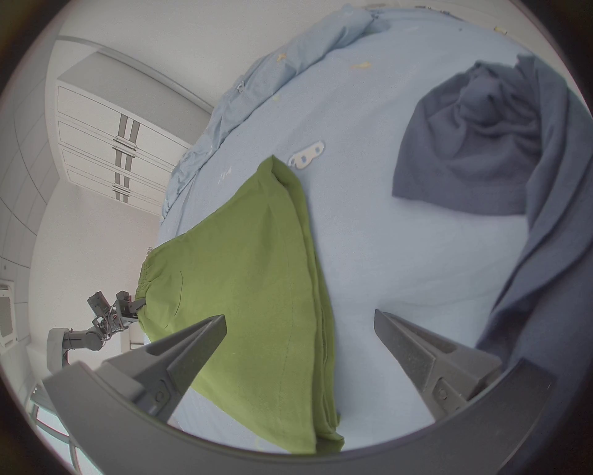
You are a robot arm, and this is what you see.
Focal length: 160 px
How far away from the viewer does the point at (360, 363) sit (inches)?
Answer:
3.2 in
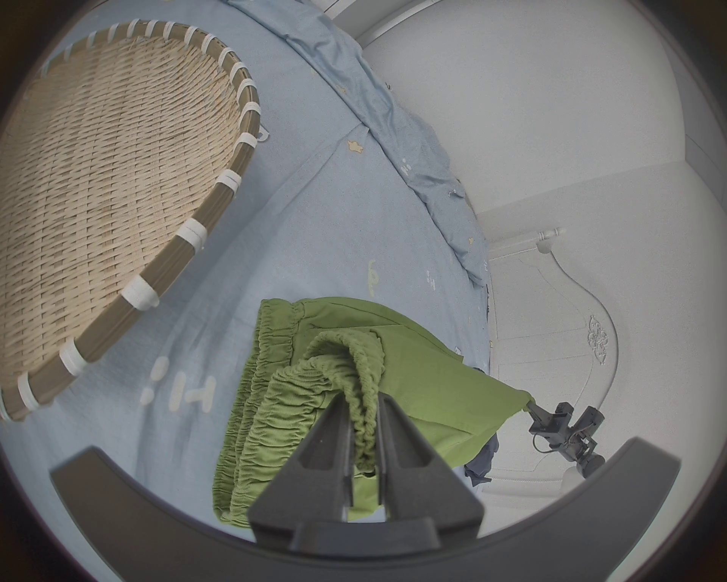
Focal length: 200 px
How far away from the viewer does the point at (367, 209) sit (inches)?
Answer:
11.3 in
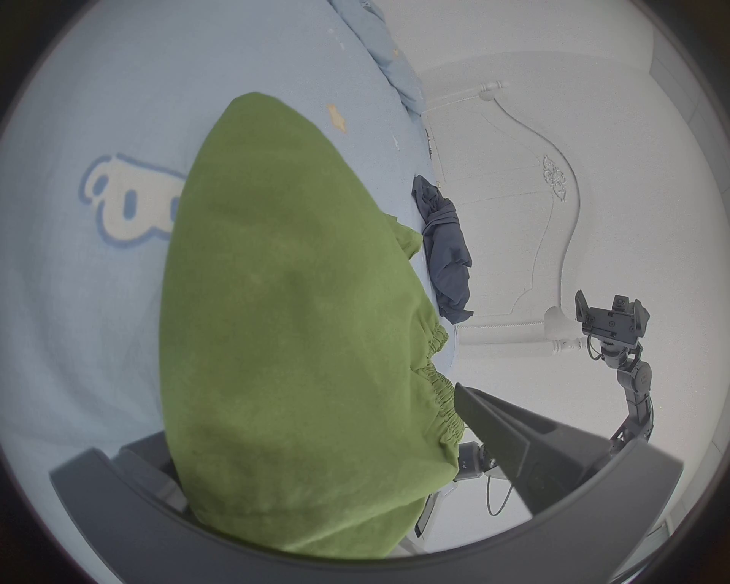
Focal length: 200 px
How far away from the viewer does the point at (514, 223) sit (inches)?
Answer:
26.3 in
